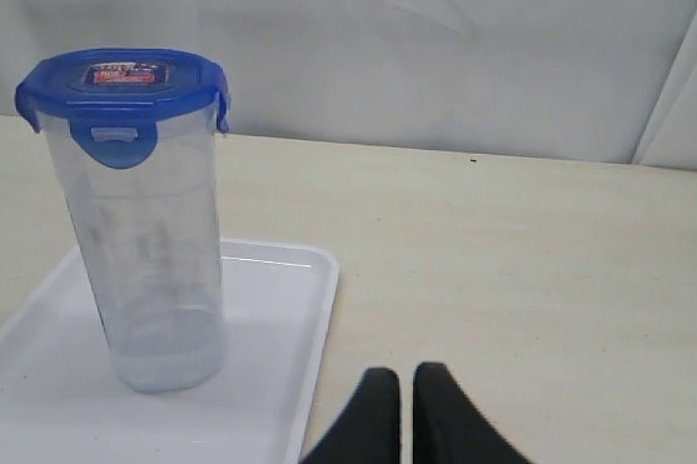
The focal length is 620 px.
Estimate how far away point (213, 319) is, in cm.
36.2
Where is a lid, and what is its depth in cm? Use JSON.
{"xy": [111, 85], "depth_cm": 27.3}
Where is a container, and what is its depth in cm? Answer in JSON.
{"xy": [130, 119], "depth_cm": 25.7}
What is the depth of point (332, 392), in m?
0.378
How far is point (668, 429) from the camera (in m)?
0.375
